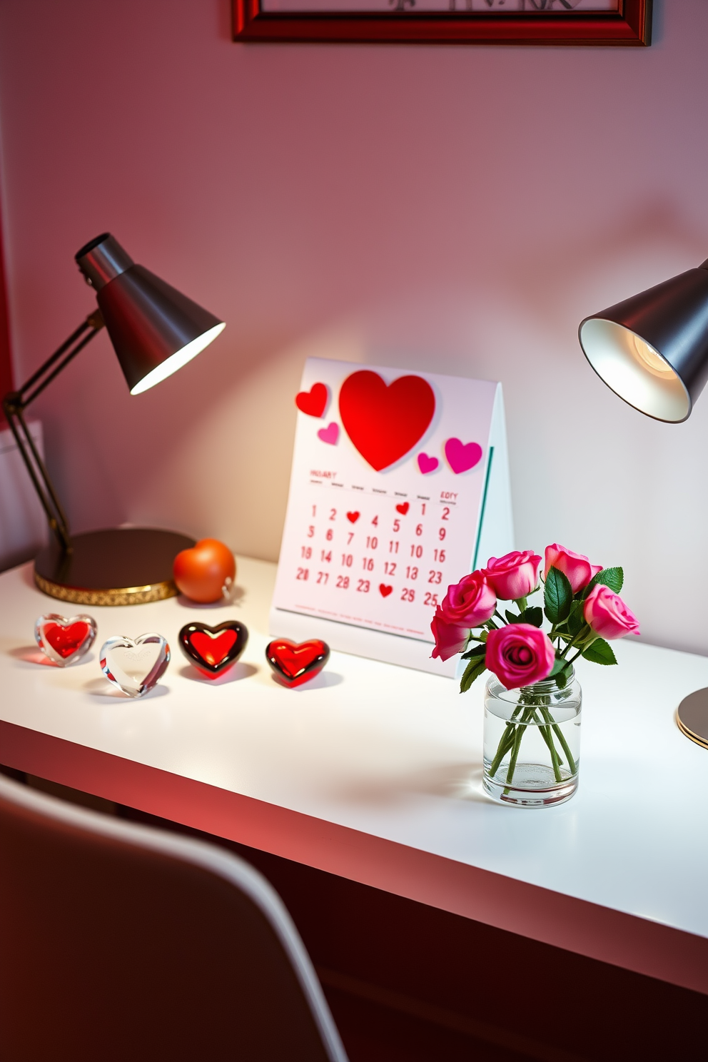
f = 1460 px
Length of the lamp shade located at (x=143, y=315) (longest side)? Report lengths in feet. Just the number.

0.5

Teleop here, how wide is the black and red heart ornament located at (x=213, y=644) so I can set the jaws? Report lengths in feet. Just the number.

0.2

From this photo, how wide is the desk calendar located at (x=389, y=508)? Report lengths in feet. Just the number.

0.7

Tell me the width of the orange round fruit located at (x=204, y=570) in the real world. Report lengths in feet. Just the number.

0.2

Do you think the glass jar vase located at (x=532, y=742) or the lamp shade located at (x=143, y=315) is closer to the camera?

glass jar vase

Report the point-to-point distance between the lamp shade located at (x=143, y=315) and the orange round fruit located at (x=204, y=570). Report lengths in feet. Just the number.

0.8

The glass jar vase located at (x=532, y=742) less wide than 0.5 ft? Yes or no?

Yes.

